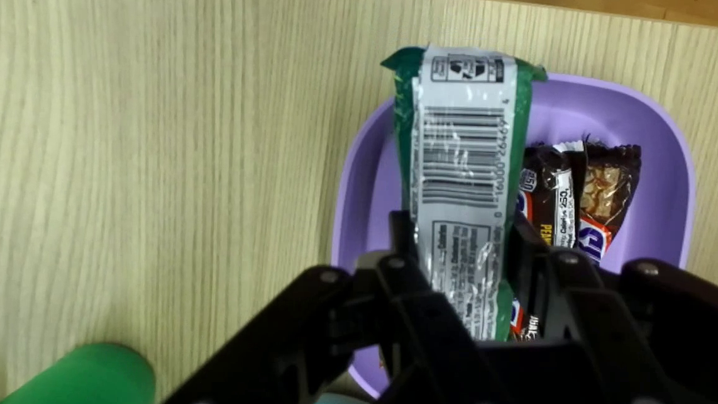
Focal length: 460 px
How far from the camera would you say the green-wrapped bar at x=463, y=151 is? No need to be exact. About 6 in
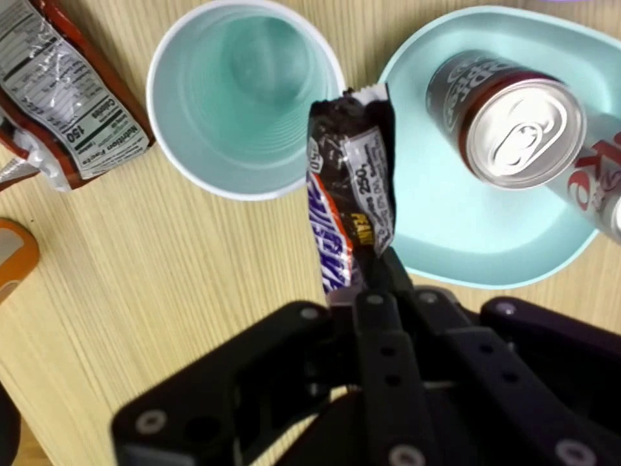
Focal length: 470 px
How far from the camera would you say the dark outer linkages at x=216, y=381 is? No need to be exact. About 4 in
